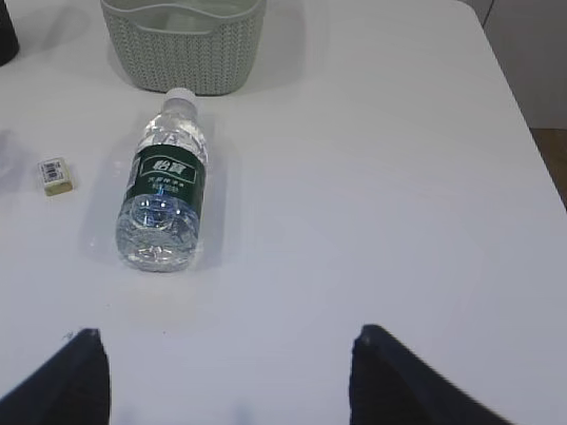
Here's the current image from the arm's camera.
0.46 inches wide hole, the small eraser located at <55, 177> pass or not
No.
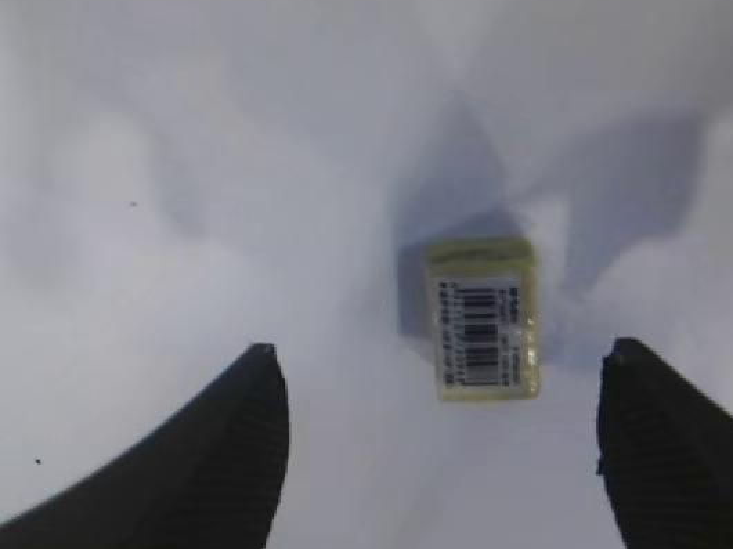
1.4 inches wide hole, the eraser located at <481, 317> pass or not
Yes.
